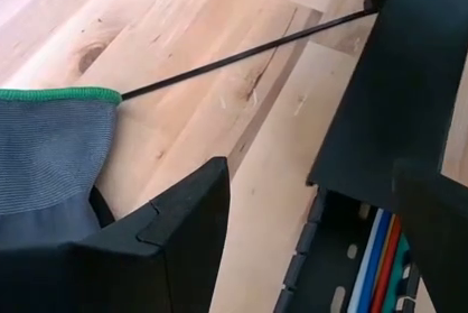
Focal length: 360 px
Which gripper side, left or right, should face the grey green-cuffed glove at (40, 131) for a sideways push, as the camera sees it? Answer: Left.
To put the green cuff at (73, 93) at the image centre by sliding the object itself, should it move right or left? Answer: Right.
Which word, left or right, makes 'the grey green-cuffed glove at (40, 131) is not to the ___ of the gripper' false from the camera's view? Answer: Left.
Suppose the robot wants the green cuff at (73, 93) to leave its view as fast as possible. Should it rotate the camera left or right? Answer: Right.
